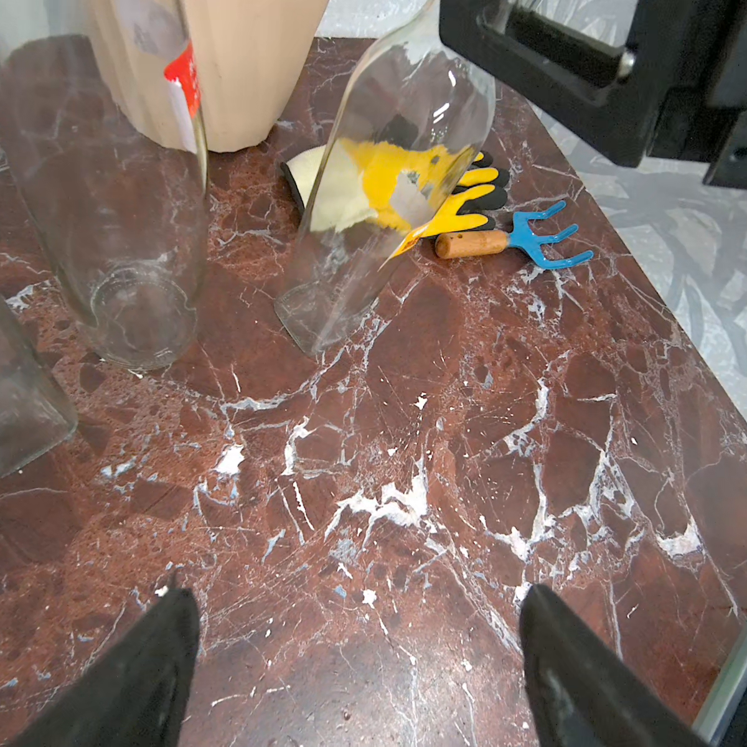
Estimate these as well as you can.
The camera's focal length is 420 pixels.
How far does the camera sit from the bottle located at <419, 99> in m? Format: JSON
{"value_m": 0.171}

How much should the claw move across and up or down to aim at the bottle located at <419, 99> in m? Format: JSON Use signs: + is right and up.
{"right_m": 0.025, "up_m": 0.104}

